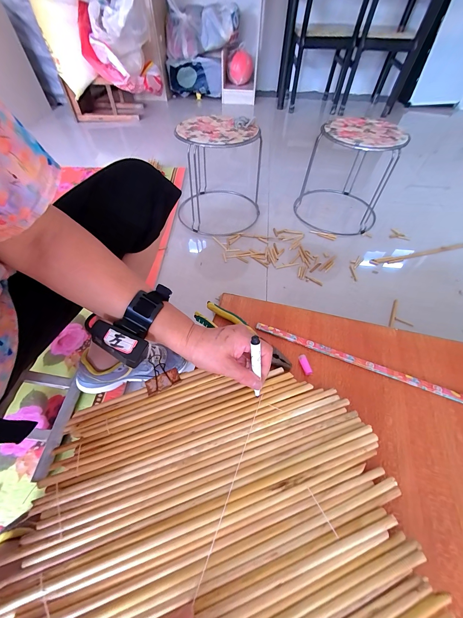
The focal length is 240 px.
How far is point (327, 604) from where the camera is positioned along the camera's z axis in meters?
0.234

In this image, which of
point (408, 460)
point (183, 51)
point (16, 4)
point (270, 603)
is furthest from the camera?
point (183, 51)

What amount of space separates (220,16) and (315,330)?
2.774m

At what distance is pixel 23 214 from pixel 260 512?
1.304 feet

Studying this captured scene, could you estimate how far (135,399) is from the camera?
0.350 meters

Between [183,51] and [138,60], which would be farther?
[183,51]

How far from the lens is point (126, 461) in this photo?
0.304 m

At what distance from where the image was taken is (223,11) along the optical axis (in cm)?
188.3

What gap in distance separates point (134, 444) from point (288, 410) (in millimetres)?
214

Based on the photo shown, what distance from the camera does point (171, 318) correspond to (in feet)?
1.030

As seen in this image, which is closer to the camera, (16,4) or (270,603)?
(270,603)

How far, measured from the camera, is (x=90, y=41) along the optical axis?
4.788ft

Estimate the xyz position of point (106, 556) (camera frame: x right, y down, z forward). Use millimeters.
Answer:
(-134, 265, 257)

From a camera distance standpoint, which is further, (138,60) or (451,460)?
(138,60)

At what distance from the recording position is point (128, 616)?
231 millimetres

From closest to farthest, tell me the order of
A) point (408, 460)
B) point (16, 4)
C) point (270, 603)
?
1. point (270, 603)
2. point (408, 460)
3. point (16, 4)

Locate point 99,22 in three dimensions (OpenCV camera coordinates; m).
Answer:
(-0.768, -1.666, 1.397)

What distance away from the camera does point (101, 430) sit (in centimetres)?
32.5

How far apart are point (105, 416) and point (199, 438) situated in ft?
0.449

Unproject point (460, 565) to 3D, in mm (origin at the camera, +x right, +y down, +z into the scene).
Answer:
(255, 285, 266)

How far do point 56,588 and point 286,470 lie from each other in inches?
10.36

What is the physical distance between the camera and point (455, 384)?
38.0 centimetres

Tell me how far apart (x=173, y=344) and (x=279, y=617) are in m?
0.289
